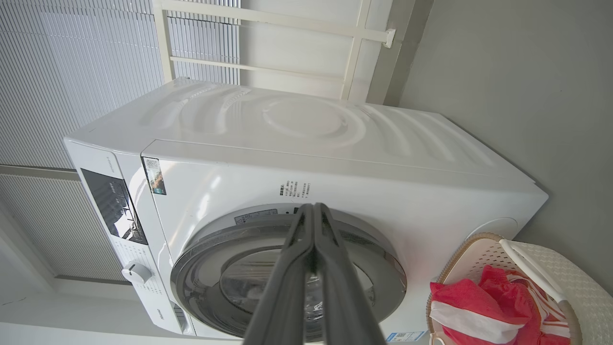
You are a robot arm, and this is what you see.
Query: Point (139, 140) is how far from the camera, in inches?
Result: 14.4 in
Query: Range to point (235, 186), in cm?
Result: 36.5 cm
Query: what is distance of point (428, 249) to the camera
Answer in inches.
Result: 17.5 in
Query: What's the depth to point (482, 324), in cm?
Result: 32.5 cm
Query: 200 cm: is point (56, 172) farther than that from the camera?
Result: No
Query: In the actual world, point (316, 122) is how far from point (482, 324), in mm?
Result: 452 mm
